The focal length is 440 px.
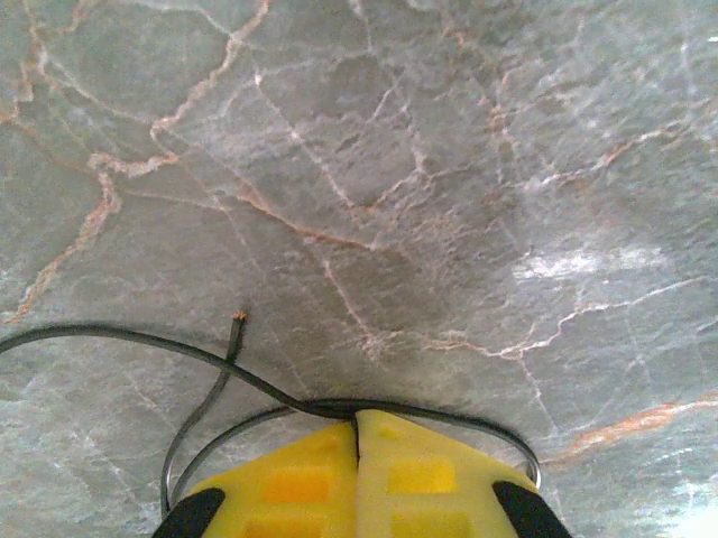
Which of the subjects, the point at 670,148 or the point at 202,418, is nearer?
the point at 670,148

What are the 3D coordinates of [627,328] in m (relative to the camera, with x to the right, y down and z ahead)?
(0.048, 0.010, 0.077)

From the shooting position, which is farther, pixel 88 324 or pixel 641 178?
pixel 88 324

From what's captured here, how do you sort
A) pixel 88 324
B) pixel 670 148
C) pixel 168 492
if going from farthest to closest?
pixel 168 492 > pixel 88 324 > pixel 670 148

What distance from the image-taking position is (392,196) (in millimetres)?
68

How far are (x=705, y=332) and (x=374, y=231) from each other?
2.39 inches

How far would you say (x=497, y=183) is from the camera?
6.6cm

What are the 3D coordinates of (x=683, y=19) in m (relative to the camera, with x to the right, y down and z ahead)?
(0.041, -0.031, 0.055)

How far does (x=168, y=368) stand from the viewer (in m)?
0.09

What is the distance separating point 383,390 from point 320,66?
6.0 centimetres

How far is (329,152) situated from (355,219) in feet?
0.04

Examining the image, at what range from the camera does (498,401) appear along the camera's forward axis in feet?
0.29

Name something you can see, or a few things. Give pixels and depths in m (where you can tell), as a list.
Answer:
- grey marbled tabletop [471,168]: 0.065 m
- thin black cable [123,334]

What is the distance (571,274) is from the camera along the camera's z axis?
0.239ft

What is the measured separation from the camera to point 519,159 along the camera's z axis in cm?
6.4

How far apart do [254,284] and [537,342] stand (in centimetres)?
5.2

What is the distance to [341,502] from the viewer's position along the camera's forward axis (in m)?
0.06

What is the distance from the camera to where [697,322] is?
76 mm
